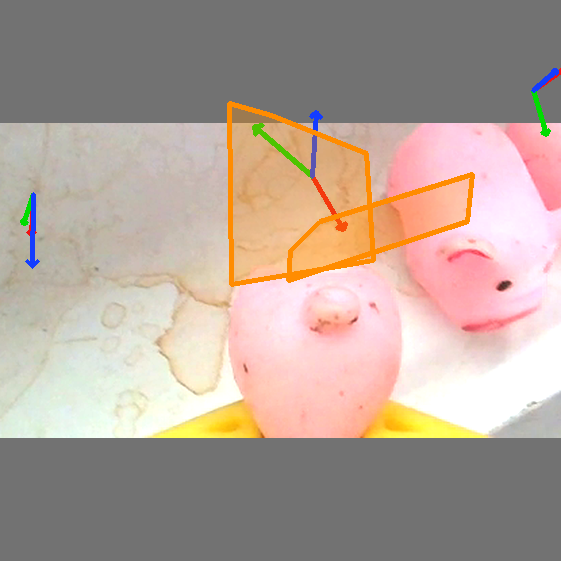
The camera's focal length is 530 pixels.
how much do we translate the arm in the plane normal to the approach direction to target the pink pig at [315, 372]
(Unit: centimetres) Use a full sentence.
You point straight at the pink pig at [315, 372] after moving 0.0 centimeters to the right and 2.2 centimeters up.
